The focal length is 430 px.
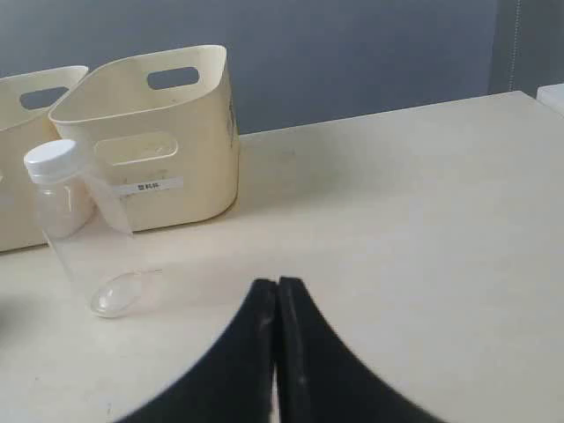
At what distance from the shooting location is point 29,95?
27.76 inches

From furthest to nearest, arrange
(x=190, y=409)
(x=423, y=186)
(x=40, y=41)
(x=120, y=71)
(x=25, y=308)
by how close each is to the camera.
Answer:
(x=40, y=41) > (x=120, y=71) > (x=423, y=186) > (x=25, y=308) > (x=190, y=409)

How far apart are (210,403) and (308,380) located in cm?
1.7

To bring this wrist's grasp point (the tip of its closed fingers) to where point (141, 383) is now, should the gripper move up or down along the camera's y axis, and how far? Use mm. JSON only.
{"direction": "down", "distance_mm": 108}

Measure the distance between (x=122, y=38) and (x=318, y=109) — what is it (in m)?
0.428

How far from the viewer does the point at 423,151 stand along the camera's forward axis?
55.2 cm

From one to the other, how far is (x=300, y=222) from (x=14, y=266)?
312 millimetres

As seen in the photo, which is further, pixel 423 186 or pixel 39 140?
pixel 423 186

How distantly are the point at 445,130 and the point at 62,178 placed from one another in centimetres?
47.3

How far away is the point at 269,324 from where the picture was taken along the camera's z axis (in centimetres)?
9.1

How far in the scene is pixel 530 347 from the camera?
0.299 m

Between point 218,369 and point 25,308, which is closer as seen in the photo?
point 218,369

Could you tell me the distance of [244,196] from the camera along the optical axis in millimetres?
524

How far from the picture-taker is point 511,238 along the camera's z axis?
39.3cm

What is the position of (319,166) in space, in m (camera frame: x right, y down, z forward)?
(0.050, -0.035, 0.561)

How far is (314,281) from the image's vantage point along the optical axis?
0.384 m

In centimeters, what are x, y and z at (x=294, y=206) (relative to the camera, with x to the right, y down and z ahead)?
(1.6, 1.6, 49.1)

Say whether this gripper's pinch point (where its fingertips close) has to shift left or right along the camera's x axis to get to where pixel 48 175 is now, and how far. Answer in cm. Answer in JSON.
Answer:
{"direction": "left", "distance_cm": 16.7}

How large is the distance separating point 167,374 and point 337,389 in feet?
0.961

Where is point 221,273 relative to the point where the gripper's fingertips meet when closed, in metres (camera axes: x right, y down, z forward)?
(-0.056, 0.045, 0.291)

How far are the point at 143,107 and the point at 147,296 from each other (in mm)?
334

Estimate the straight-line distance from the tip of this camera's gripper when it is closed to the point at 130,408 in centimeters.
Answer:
24.4

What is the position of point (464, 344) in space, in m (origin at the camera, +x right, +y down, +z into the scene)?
(0.130, 0.107, 0.309)

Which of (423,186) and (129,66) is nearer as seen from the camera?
(423,186)

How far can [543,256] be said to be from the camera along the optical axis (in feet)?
1.212

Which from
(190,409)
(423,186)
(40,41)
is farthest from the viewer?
(40,41)

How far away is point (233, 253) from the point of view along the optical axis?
1.425 feet
